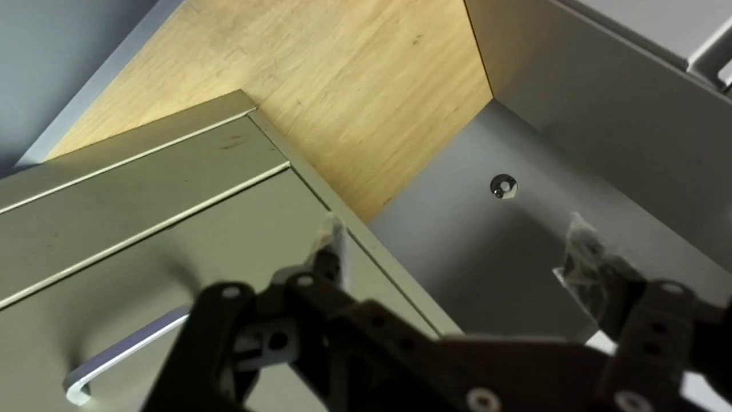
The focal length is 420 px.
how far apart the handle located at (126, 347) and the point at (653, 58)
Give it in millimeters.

502 mm

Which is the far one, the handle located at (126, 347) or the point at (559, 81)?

The point at (559, 81)

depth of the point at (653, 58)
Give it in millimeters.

402 mm

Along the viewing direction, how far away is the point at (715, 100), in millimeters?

390 mm

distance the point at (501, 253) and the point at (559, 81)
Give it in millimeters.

600 mm

